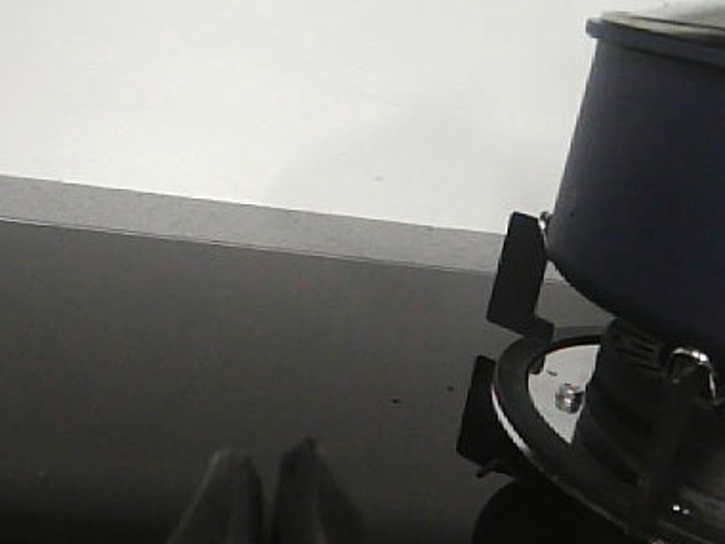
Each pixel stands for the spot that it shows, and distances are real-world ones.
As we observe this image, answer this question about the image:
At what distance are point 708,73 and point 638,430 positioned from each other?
12.1 centimetres

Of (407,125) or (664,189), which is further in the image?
(407,125)

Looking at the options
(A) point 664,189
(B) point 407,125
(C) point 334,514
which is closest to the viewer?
(C) point 334,514

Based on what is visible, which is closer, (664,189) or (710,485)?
(664,189)

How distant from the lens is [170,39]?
52.9 centimetres

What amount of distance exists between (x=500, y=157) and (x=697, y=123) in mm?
325

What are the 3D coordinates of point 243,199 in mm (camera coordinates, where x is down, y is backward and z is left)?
(-45, -572, 73)

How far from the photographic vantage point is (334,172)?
575 millimetres

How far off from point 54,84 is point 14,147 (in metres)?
0.045

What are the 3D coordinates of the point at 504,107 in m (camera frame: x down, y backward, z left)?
(-0.099, -0.578, -0.085)

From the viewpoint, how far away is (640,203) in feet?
0.930

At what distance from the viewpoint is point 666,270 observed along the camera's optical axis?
0.278 meters

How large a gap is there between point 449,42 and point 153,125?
0.593 ft

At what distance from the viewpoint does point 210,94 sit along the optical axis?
21.43 inches

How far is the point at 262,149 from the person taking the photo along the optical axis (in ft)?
1.844

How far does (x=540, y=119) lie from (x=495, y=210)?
0.204 feet

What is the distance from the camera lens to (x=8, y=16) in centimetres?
50.8

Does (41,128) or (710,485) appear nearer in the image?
(710,485)

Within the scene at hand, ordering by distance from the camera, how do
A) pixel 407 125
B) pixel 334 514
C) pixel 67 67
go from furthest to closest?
pixel 407 125 > pixel 67 67 > pixel 334 514

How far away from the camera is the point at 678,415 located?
11.12 inches

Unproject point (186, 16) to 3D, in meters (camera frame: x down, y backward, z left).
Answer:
(-0.145, -0.526, 0.100)

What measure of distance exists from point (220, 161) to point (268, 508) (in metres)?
0.458

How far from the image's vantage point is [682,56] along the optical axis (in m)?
0.265
